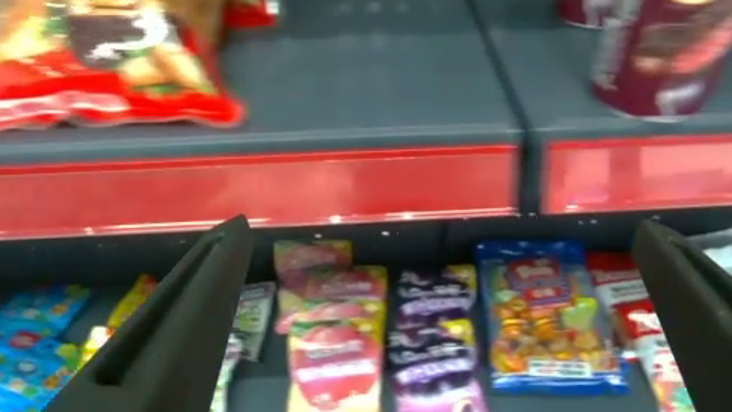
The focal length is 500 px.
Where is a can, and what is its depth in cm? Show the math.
Location: (675, 24)
Endpoints: (605, 25), (726, 54)
Apparent size = √((726 - 605)² + (54 - 25)²) = 124 px
True size ≈ 6.1 cm
Distance from the camera = focal length · true size / apparent size = 500 · 6.1 / 124 = 24.6 cm
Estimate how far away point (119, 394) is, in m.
0.077
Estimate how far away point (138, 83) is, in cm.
27.3
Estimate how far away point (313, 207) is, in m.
0.274
